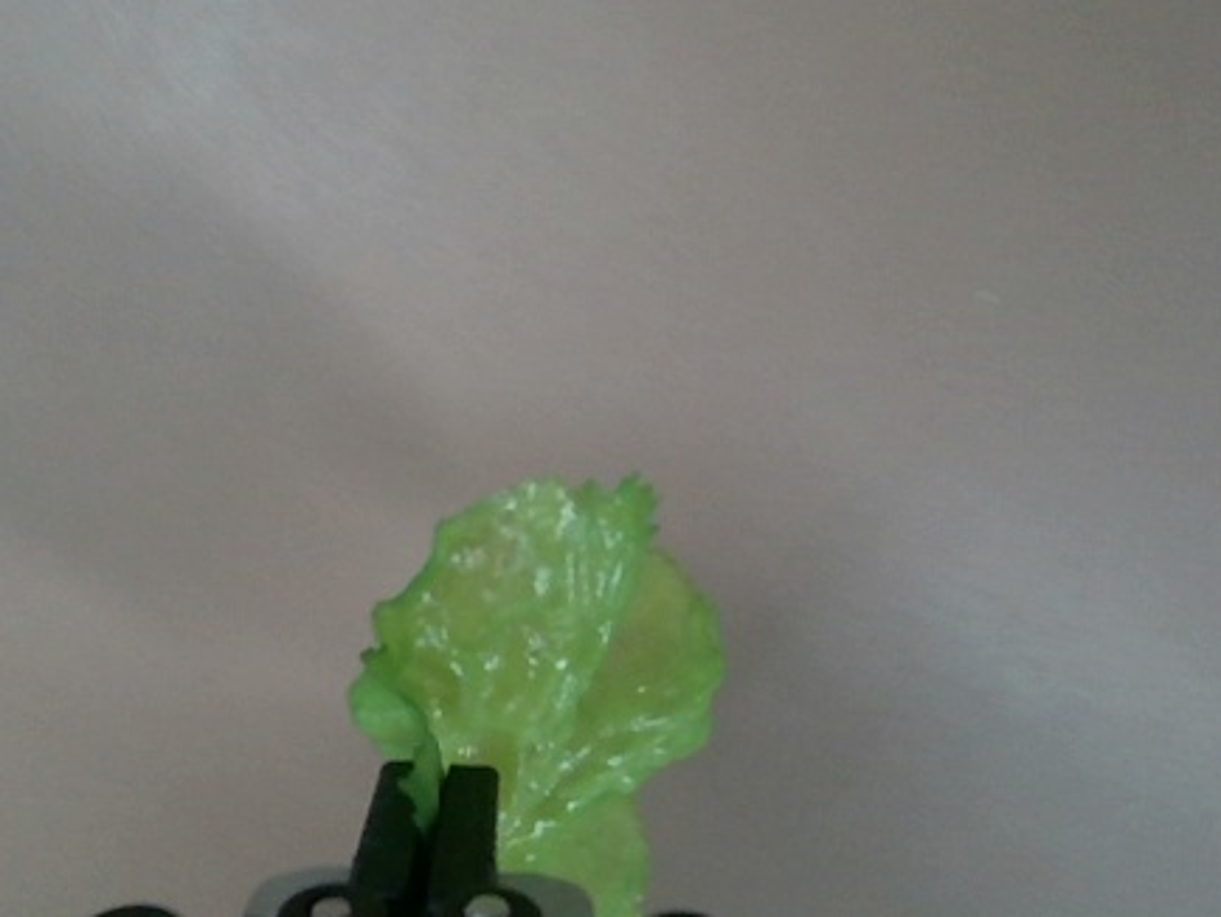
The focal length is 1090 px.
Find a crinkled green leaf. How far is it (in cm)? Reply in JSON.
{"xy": [555, 670], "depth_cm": 17.5}
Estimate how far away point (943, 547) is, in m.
0.36
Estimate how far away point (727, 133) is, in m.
0.34
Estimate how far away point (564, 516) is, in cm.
17.7
